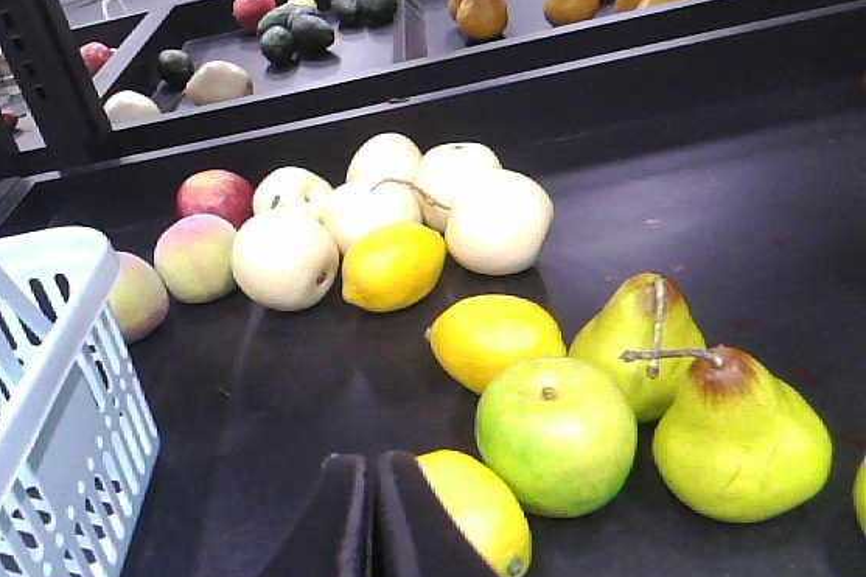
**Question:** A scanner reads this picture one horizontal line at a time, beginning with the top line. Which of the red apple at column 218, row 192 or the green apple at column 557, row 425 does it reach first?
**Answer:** The red apple

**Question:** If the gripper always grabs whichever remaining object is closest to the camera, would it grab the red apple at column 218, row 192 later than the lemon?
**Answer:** Yes

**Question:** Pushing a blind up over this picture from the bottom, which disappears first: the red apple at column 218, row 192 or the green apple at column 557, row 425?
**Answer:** The green apple

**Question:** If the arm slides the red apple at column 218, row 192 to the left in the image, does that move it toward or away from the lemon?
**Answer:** Away from

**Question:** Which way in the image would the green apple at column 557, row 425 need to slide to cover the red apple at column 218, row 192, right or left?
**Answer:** Left

